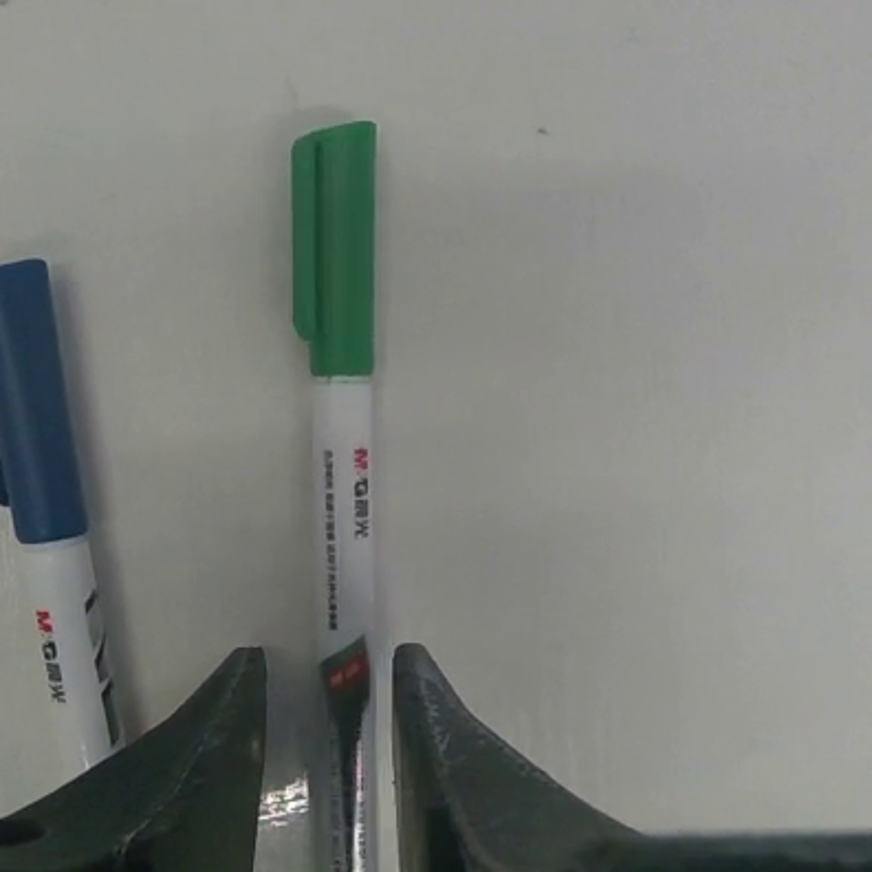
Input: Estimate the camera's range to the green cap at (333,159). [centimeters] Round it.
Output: 14
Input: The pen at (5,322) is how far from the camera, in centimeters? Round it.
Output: 12
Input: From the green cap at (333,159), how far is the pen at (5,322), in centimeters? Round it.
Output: 6
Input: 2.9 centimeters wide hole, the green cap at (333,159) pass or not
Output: yes
